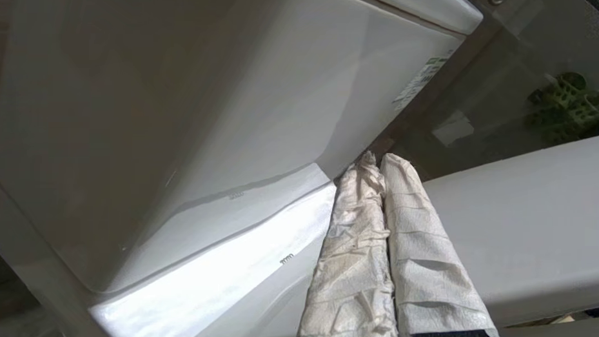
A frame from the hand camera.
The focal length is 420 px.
Input: what is distance of point (244, 243) to the camera
Output: 46.6 centimeters
Input: What's the distance from my viewpoint to point (127, 130)?
Output: 25.2 centimeters
Input: I want to know how far point (244, 243) is from point (142, 38).
Output: 28.4 centimeters
Input: What is the range offset of point (327, 123) behind point (142, 38)?
Output: 14.9 centimeters
Input: I want to know how far point (222, 84) is from point (131, 31).
Output: 5.5 centimeters
